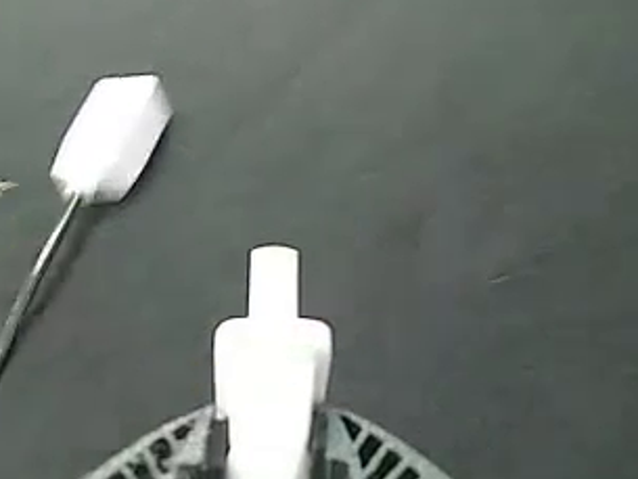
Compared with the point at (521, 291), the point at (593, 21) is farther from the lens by 3.0 inches.
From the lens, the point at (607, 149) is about 11.8 inches away.
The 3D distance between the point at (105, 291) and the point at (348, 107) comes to 4.4 inches.
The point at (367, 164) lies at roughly 12.8 inches from the camera.
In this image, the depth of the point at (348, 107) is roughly 13.8 inches.
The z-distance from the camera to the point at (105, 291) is 12.4 inches.
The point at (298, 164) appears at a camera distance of 13.1 inches.
